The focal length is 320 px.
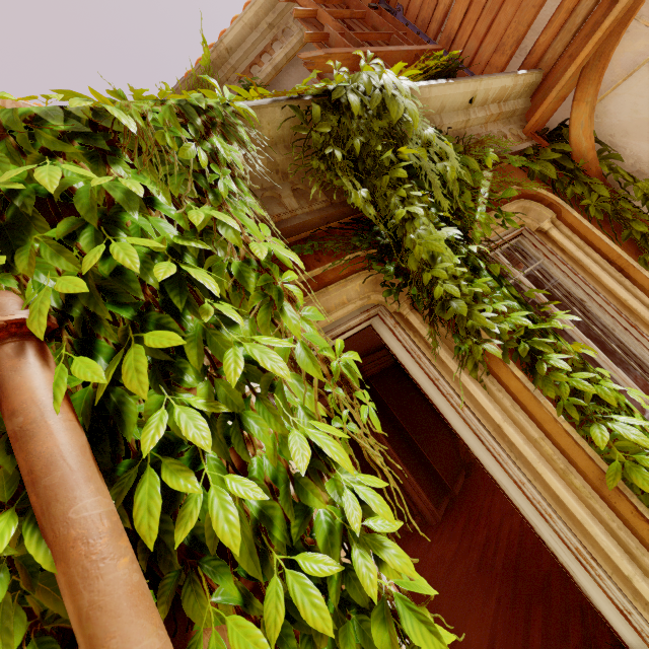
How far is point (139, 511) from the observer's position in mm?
949

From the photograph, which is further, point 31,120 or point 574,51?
point 574,51

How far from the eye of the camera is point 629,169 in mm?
3561

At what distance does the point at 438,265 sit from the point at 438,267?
0.08 feet

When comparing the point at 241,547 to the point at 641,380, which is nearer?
the point at 241,547

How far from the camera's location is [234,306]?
1.37 metres

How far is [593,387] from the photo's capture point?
1942 mm

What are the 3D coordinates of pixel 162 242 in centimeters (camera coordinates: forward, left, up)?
(131, 65, 33)

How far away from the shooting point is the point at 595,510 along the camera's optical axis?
1970 millimetres

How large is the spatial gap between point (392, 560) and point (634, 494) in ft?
5.81

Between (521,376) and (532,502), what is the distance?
31.7 inches

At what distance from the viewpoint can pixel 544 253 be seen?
349 centimetres

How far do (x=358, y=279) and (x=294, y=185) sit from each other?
81 centimetres

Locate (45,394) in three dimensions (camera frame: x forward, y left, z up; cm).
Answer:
(96, 83, -21)

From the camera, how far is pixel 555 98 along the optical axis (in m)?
3.40

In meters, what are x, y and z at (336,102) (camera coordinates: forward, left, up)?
(2.16, -0.08, 1.47)

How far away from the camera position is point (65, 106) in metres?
1.49

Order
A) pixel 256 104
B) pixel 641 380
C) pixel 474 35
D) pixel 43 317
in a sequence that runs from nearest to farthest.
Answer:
pixel 43 317
pixel 256 104
pixel 474 35
pixel 641 380

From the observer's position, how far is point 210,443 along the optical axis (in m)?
1.05

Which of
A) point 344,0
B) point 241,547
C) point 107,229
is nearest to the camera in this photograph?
point 241,547

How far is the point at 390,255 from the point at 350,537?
1828mm

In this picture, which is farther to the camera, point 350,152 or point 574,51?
point 574,51

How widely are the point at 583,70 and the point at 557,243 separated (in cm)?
167
